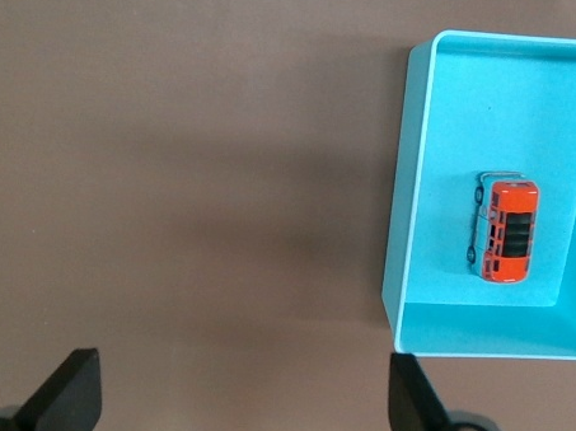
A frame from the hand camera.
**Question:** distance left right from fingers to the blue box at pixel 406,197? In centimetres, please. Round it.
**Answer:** 14 to the right

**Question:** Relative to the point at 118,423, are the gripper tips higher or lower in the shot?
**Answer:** higher

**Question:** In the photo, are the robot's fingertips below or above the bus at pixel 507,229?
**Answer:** below

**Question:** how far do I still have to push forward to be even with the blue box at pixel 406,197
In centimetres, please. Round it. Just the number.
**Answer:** 32

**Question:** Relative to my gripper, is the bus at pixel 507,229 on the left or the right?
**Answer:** right

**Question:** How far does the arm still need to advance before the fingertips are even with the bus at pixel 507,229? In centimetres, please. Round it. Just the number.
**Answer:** 35

